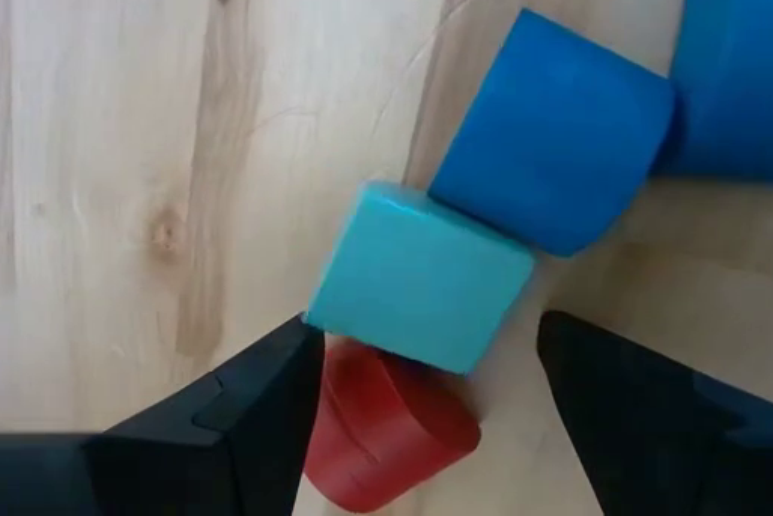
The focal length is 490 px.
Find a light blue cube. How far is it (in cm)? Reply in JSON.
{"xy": [420, 280], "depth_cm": 8.4}
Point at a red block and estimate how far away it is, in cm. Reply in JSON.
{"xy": [381, 435], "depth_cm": 9.2}
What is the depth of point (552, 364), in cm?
9.7
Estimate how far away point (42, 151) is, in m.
0.110
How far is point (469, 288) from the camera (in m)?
0.084
